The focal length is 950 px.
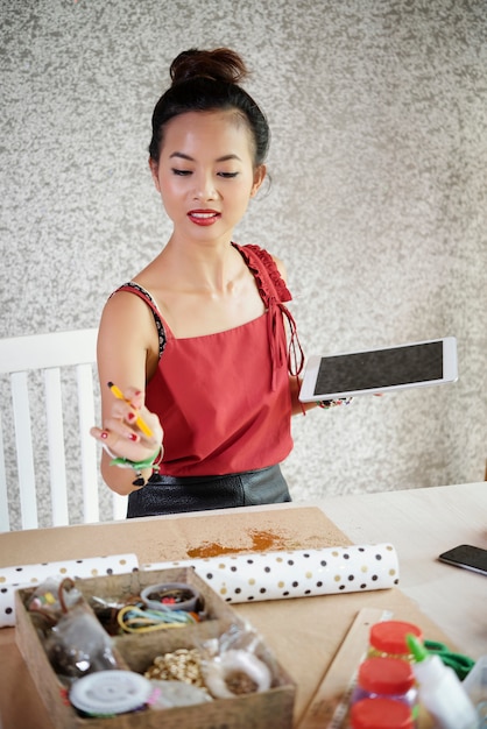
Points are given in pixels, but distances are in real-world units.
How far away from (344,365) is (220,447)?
27 centimetres

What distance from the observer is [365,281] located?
2928 mm

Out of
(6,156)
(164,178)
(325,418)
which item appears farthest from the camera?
(325,418)

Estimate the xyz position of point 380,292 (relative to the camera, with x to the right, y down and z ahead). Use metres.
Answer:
(0.42, -0.22, 2.96)

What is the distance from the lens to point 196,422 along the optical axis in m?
1.60

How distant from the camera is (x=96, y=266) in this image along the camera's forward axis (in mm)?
2645

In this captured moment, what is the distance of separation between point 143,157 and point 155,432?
1.58m

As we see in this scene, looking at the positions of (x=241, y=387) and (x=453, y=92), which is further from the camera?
(x=453, y=92)

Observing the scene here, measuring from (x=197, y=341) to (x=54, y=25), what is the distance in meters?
1.28

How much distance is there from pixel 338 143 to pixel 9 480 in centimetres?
135

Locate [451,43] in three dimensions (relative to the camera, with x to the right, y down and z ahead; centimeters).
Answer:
(63, -97, 288)

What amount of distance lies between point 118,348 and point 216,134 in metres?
0.39

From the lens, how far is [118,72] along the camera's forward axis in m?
2.56

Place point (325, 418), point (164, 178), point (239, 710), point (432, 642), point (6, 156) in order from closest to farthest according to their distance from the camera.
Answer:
point (239, 710) < point (432, 642) < point (164, 178) < point (6, 156) < point (325, 418)

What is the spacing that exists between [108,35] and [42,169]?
1.30 feet

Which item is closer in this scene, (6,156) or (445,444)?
(6,156)

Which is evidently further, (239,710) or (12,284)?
(12,284)

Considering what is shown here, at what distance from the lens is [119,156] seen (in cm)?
261

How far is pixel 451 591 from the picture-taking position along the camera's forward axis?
1197 mm

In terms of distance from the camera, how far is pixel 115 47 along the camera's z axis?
8.37 ft

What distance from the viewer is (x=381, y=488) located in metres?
3.12

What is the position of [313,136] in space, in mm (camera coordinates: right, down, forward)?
(206, -665, 2785)

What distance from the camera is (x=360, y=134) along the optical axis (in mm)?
2828
